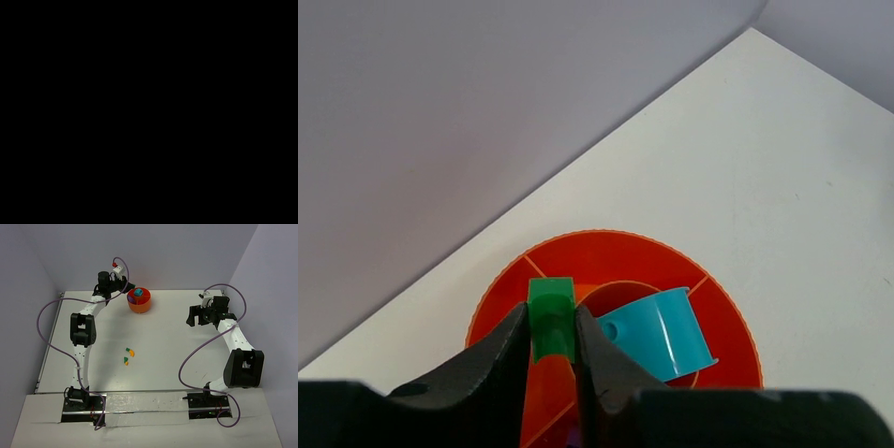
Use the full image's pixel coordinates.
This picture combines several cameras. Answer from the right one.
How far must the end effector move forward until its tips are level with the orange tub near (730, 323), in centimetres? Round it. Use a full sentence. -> The gripper's remaining advance to be level with the orange tub near (730, 323) is 4 cm.
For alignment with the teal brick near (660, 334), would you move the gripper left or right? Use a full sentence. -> In the photo, the teal brick near (660, 334) is found to the right of the gripper.
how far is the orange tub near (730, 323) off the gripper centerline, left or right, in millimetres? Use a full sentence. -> To line the gripper up with the orange tub near (730, 323), it needs to move 96 mm to the right.
